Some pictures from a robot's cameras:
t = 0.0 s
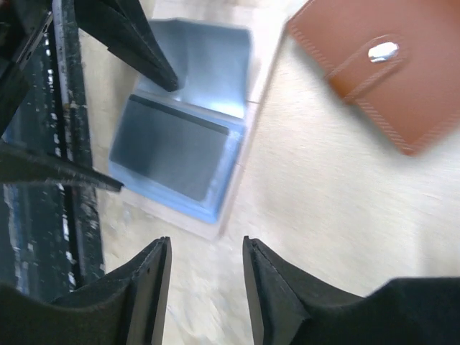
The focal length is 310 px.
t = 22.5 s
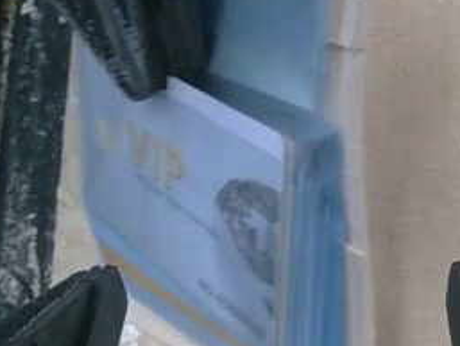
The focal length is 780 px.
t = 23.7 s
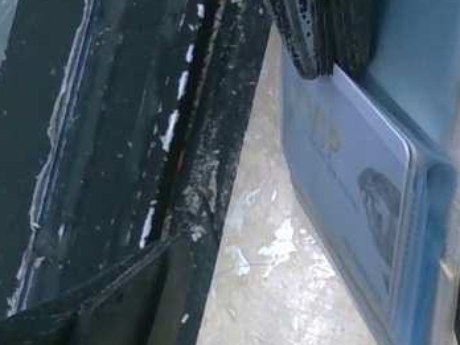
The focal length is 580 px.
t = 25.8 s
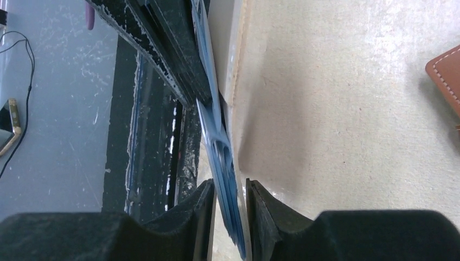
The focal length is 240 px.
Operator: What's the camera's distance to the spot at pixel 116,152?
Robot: 298mm.
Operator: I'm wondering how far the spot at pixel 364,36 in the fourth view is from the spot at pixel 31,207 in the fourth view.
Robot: 548mm.
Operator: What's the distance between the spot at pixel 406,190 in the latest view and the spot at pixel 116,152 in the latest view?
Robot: 301mm.
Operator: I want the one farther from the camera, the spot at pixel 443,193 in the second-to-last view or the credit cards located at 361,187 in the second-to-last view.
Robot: The credit cards located at 361,187 in the second-to-last view.
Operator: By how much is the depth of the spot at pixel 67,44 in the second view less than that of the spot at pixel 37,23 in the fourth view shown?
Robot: 164mm.
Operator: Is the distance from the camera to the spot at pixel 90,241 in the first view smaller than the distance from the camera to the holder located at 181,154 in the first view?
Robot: No.
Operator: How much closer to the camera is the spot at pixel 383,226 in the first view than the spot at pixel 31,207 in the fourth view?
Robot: 215mm.
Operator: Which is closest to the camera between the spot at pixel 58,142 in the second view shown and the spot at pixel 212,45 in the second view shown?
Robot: The spot at pixel 212,45 in the second view shown.
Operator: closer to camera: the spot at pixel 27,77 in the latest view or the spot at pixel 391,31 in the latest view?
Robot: The spot at pixel 391,31 in the latest view.
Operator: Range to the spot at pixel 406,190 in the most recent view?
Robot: 154mm.
